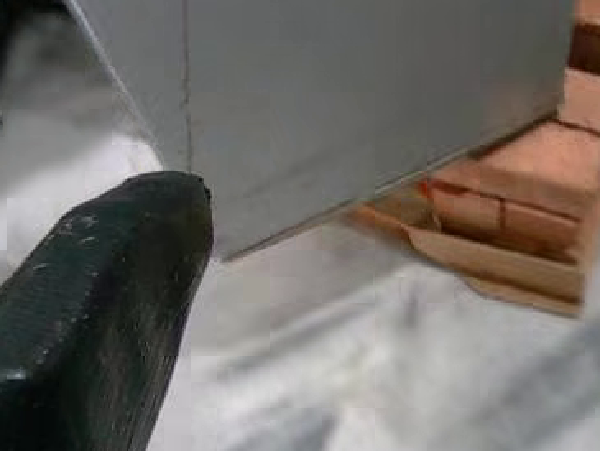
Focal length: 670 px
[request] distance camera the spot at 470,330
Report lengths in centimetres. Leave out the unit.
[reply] 85.9
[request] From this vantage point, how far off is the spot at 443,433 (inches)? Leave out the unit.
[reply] 31.5
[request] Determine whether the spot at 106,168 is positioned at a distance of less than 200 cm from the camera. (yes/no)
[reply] yes
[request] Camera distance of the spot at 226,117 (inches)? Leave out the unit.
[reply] 21.9
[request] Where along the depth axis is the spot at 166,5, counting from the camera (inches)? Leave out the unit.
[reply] 18.5
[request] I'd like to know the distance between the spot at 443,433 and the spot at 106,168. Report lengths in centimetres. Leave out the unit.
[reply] 71.4
